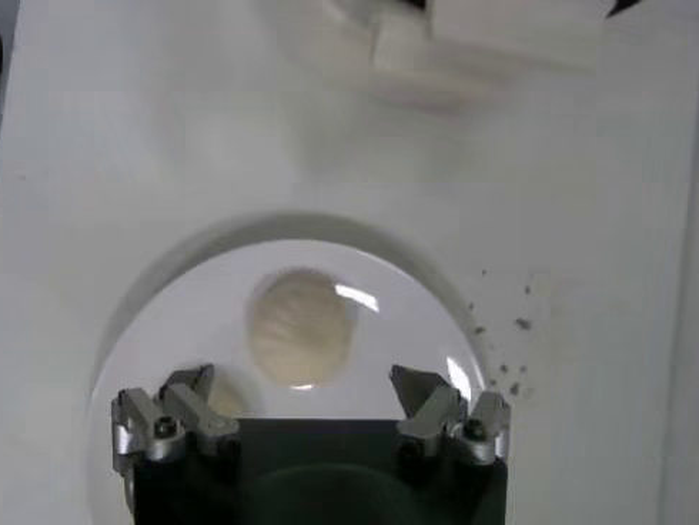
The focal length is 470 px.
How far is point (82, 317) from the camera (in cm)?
35.7
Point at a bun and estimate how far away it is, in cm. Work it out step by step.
Location: (303, 328)
Opposite edges: (286, 386), (314, 272)
Span in pixels = √((314 − 286)² + (386 − 272)²) = 117 px
True span ≈ 8.8 cm
Depth = focal length × true span / span in pixels = 470 × 8.8 / 117 = 35.4 cm
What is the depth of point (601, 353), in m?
0.41
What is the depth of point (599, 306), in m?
0.41
